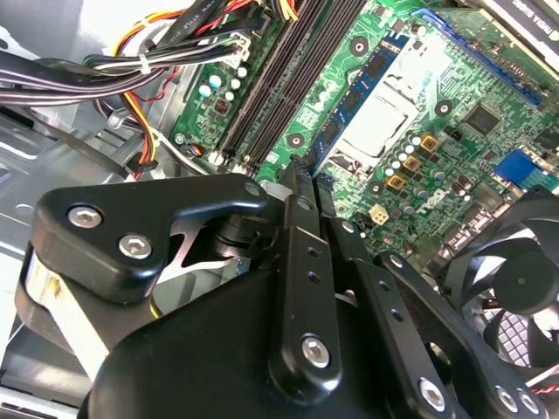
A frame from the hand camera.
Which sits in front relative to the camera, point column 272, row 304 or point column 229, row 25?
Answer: point column 272, row 304
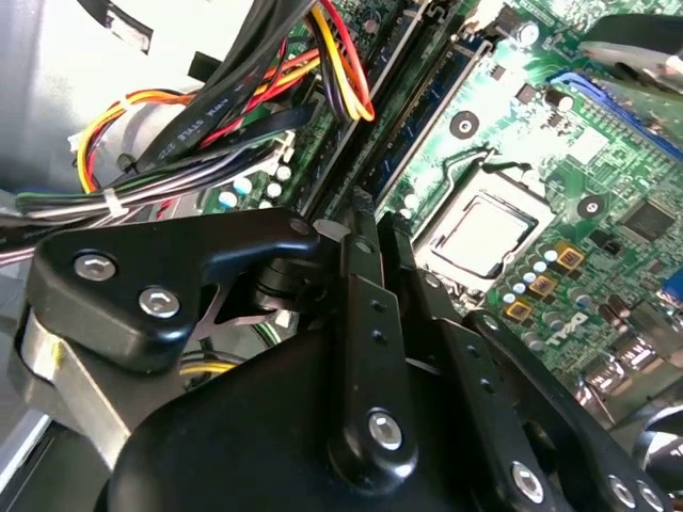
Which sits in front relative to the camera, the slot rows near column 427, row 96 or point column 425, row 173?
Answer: the slot rows near column 427, row 96
